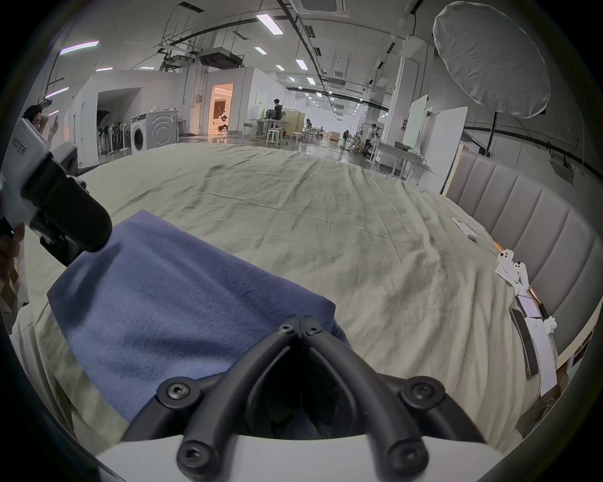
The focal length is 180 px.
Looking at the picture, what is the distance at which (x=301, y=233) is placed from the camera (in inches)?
9.89

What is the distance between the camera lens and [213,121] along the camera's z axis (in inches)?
227.47

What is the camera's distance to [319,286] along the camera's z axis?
0.592 ft

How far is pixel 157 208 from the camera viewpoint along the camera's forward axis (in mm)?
238

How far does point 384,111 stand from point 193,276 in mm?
7999

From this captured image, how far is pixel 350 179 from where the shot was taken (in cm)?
57.4

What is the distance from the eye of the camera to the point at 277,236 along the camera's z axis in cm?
23.7

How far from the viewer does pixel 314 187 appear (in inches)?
16.96

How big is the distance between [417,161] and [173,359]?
148.39 inches

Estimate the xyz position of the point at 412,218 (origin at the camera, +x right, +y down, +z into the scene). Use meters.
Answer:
(0.282, -0.057, 0.398)

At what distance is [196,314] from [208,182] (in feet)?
1.080

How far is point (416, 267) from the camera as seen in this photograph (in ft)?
0.777

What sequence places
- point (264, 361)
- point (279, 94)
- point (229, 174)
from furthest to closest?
1. point (279, 94)
2. point (229, 174)
3. point (264, 361)

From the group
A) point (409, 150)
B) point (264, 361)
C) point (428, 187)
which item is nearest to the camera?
point (264, 361)

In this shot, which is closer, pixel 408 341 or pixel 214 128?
pixel 408 341

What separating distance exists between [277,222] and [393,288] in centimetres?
18.4

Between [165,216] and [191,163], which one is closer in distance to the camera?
[165,216]

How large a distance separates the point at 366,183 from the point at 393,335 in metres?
0.551

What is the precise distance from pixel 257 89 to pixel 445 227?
7.859m

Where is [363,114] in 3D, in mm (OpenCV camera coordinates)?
(2415, -4951, 5539)

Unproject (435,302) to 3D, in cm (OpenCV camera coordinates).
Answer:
(17.6, 8.0, 18.3)

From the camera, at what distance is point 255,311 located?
13.1 centimetres

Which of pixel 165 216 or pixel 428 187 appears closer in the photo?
pixel 165 216
